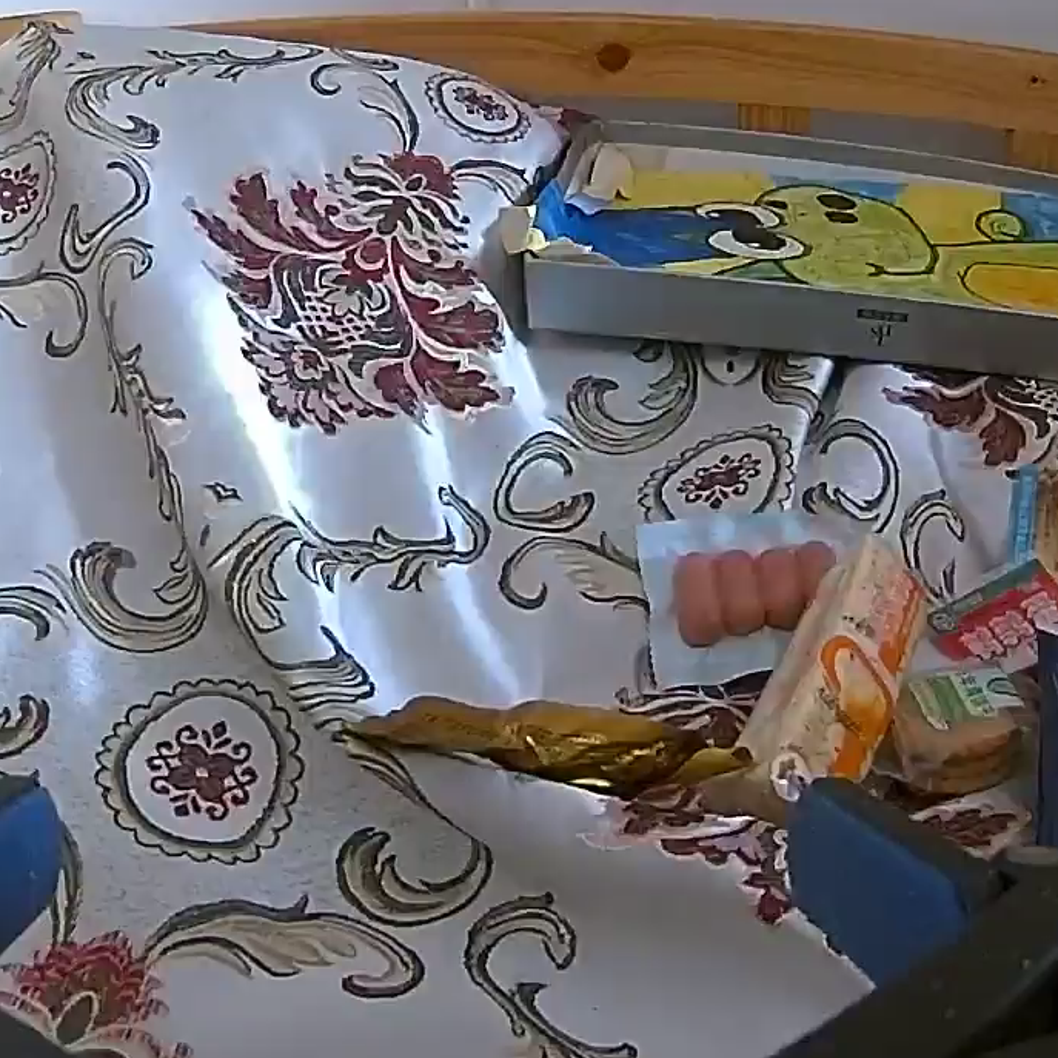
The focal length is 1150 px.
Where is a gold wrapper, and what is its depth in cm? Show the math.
Pixel: (599, 750)
Endpoints: (380, 717), (733, 772)
Span in pixels = √((733 - 380)² + (772 - 717)²) = 357 px
Actual span ≈ 10.1 cm
Depth = focal length × actual span / span in pixels = 1150 × 10.1 / 357 = 32.5 cm
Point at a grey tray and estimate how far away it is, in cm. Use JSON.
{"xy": [565, 291], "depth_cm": 53.3}
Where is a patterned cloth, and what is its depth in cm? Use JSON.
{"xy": [120, 438], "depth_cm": 45.0}
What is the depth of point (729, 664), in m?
0.405
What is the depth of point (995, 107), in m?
0.663
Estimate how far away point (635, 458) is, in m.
0.507
